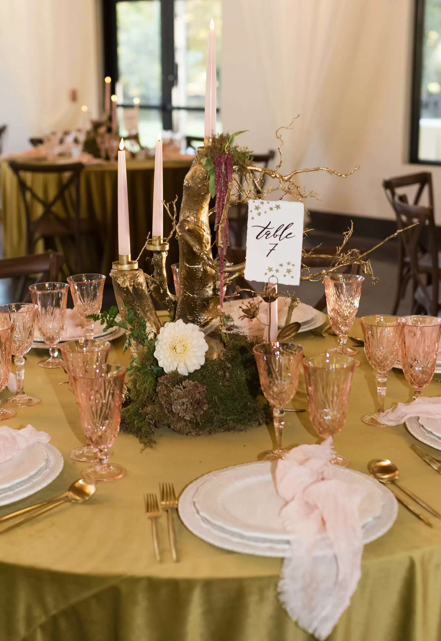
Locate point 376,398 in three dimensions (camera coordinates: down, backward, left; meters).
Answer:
(0.15, -1.38, -0.31)

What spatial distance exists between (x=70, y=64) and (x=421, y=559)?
31.0 feet

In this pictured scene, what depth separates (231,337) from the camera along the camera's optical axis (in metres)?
1.32

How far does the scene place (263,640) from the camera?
860 millimetres

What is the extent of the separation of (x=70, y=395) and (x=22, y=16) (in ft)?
28.8

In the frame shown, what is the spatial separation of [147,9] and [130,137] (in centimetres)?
390

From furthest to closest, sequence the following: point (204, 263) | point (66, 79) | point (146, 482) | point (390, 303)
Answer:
point (66, 79) > point (390, 303) > point (204, 263) > point (146, 482)

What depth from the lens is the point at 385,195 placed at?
6543mm

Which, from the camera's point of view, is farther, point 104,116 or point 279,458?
point 104,116

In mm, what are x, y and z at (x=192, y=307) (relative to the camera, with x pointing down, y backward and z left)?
(-23, -1298, 51)

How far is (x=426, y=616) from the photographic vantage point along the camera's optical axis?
2.99 feet

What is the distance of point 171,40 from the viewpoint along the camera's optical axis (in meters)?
8.53

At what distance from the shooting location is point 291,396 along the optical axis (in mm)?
1060

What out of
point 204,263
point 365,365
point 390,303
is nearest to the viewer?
point 204,263

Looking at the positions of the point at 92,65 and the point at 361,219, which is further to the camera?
the point at 92,65

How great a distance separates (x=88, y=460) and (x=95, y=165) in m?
4.30

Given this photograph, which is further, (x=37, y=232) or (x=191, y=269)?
(x=37, y=232)

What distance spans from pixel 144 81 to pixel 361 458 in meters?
8.68

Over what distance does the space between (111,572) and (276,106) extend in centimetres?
636

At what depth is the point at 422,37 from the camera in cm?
597

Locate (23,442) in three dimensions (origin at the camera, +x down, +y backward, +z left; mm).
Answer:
(189, -1091, 305)

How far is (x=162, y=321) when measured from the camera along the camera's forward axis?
1.83m

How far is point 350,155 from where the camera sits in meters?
6.79
